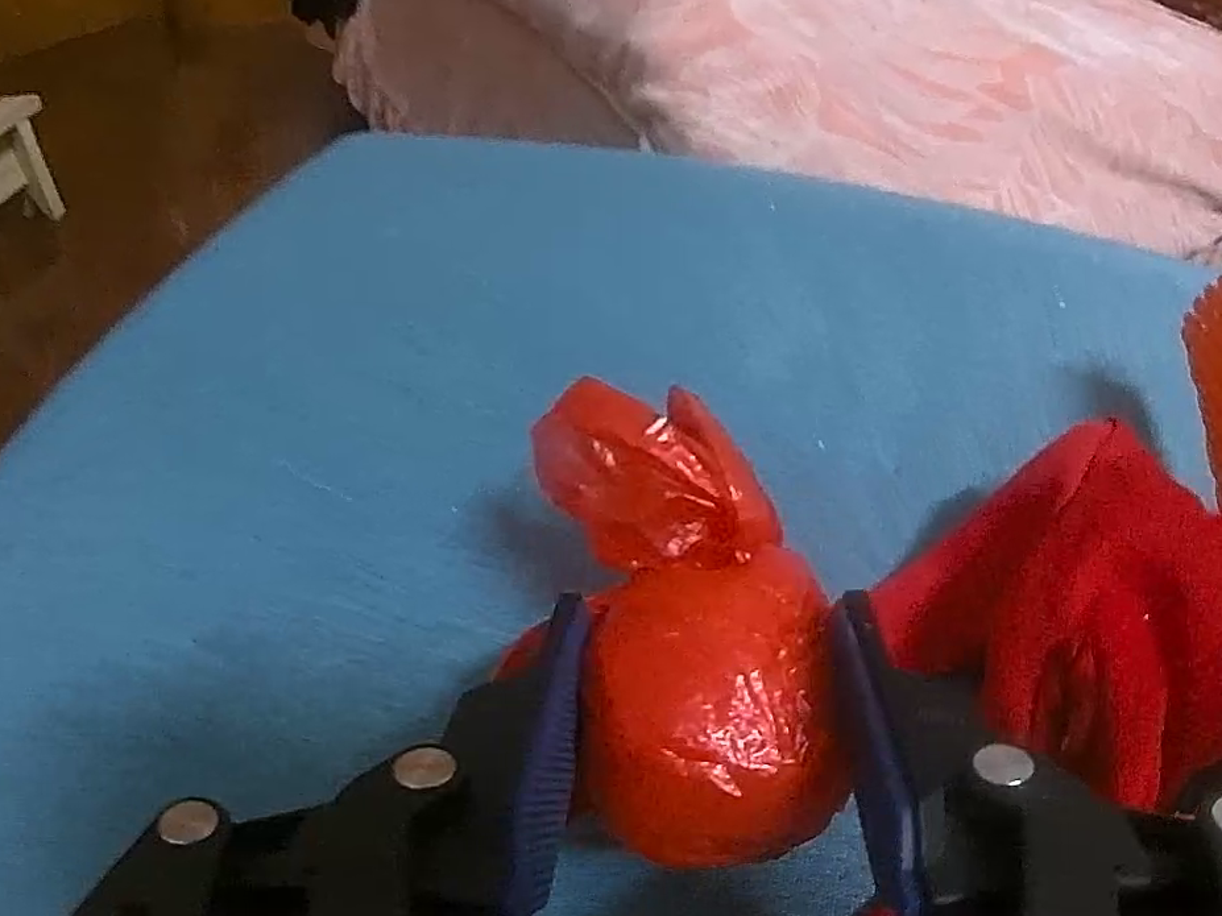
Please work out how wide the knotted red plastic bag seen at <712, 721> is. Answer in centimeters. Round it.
4
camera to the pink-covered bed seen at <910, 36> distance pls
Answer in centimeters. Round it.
50
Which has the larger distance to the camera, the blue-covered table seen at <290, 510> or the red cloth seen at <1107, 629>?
blue-covered table
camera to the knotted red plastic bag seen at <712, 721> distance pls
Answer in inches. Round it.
4
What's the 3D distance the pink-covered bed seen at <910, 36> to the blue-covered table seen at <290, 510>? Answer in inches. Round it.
19
